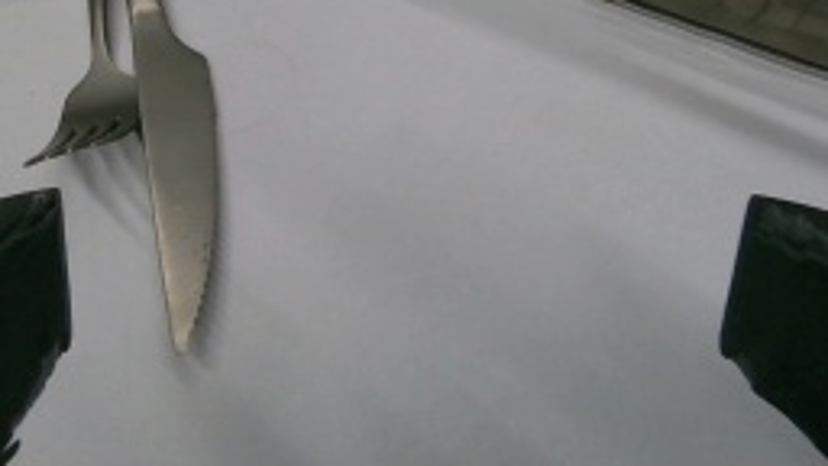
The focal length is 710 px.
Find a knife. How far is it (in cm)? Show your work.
Pixel: (179, 121)
Endpoints: (140, 103), (211, 95)
Apparent span = √((211 - 140)² + (103 - 95)²) = 71 px
Actual span ≈ 1.9 cm
Distance = focal length · actual span / apparent span = 710 · 1.9 / 71 = 19.0 cm
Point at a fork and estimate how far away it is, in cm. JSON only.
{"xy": [98, 121], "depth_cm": 19.3}
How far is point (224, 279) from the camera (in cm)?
15.8
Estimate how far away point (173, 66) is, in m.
0.204
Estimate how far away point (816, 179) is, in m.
0.156
